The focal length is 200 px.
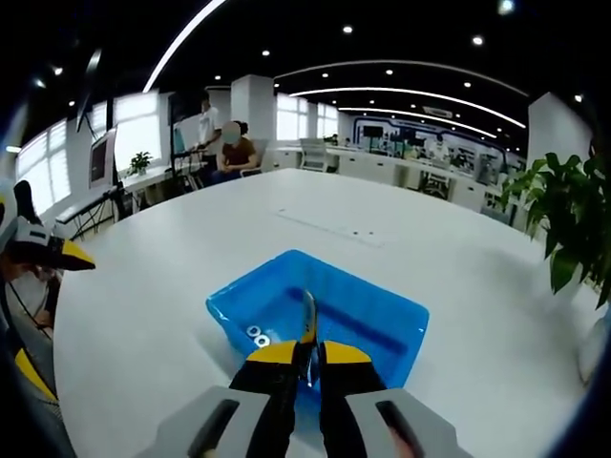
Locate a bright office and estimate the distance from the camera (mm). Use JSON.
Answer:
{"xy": [382, 134], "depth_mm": 3796}

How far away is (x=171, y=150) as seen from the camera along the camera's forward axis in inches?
55.08

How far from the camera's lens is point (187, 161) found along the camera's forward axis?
5.942ft

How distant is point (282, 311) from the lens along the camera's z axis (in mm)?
217

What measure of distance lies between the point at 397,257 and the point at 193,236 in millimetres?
399

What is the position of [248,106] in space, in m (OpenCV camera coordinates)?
(-1.176, -2.683, 3.184)

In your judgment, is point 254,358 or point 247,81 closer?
point 254,358

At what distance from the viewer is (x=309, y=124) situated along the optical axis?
4.936 m

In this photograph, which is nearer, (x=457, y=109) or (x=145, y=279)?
(x=145, y=279)

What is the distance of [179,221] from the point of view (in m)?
0.441

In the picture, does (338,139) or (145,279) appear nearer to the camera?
(145,279)

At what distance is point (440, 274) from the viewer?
0.922 feet

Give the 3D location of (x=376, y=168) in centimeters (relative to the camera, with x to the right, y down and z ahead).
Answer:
(82.1, -89.6, 222.2)

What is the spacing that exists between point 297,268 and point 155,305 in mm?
202

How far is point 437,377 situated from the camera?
0.135 metres

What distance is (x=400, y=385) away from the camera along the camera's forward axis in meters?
0.097

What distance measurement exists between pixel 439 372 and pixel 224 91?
17.379ft

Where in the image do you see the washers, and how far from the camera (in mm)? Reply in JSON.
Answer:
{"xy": [259, 334], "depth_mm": 185}

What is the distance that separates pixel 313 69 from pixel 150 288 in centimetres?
420.7
